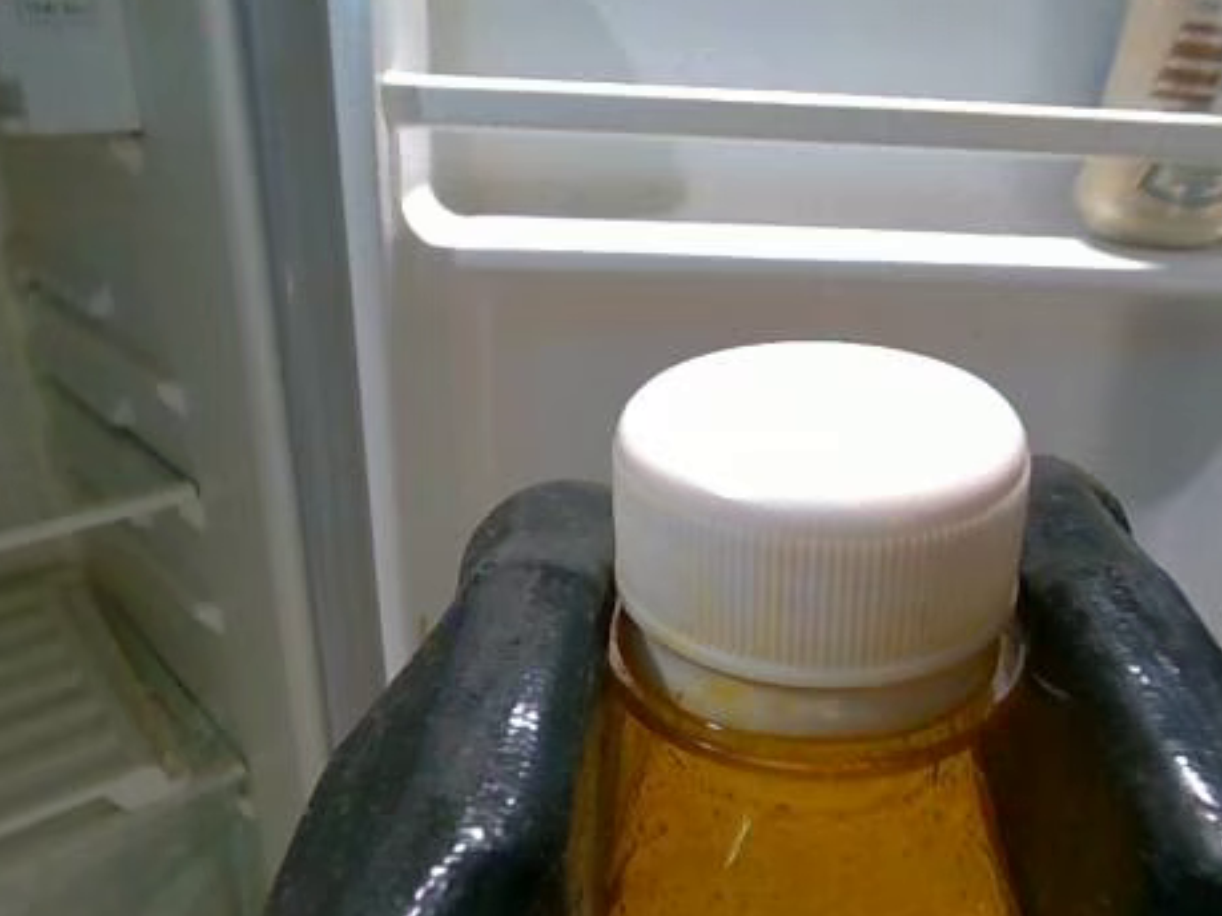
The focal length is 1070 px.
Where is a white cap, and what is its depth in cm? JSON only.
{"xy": [821, 493], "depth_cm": 6.2}
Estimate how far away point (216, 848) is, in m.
0.644
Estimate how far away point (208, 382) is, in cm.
50.1
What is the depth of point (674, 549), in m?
0.065
